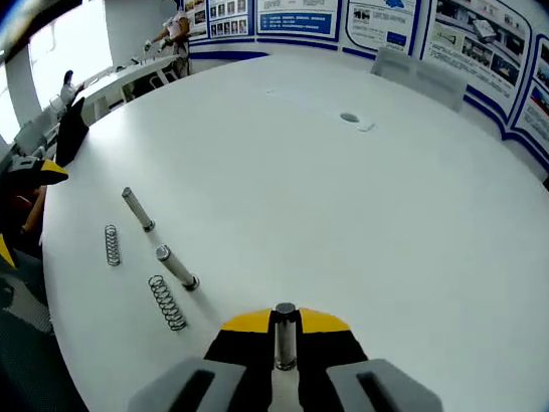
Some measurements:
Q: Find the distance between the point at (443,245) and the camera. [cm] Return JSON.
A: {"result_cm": 18.7}
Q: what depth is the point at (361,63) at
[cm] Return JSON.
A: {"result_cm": 159.5}
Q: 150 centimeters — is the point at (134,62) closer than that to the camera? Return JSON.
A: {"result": false}
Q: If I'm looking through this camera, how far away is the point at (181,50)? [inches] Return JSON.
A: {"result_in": 69.1}
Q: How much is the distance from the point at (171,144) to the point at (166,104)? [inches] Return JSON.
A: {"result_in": 10.0}
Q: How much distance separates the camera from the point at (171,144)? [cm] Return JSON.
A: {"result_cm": 32.7}
